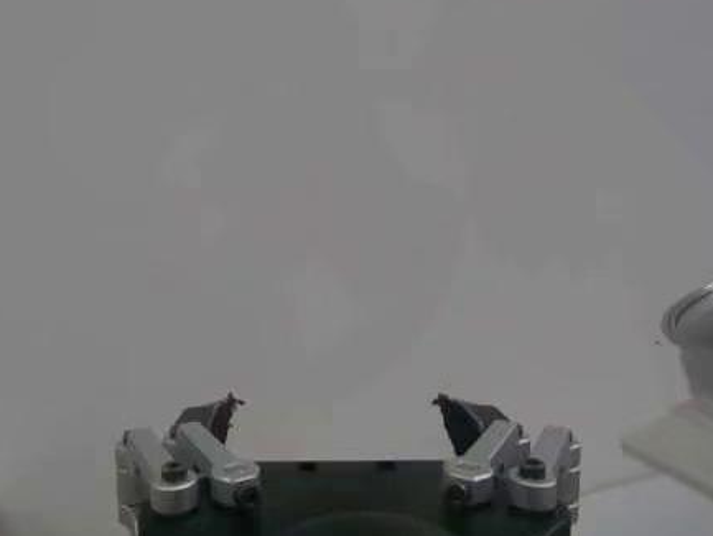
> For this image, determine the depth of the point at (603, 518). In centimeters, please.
50.7cm
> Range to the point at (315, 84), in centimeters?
54.9cm
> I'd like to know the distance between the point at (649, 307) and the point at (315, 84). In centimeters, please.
40.2cm
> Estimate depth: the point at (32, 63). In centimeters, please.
53.8cm
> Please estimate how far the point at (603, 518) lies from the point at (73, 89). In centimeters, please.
66.5cm
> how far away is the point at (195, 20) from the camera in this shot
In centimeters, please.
54.1cm
